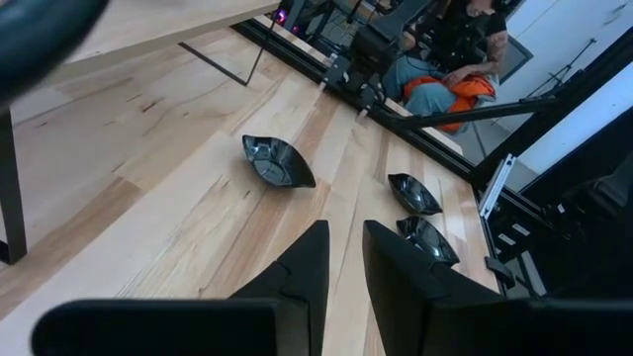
The real-world distance between the surface at (601,110) and the surface at (342,127) is approximately 347.5 cm.
The range from the camera to the surface at (601,110) is 291.2 cm.
Out of the surface at (47,280) and the surface at (342,127), the one further from the camera is the surface at (342,127).
Of the pair the surface at (456,231) and the surface at (309,28), the one farther out is the surface at (309,28).
For the surface at (563,183) versus the surface at (391,320), closer to the camera is the surface at (391,320).
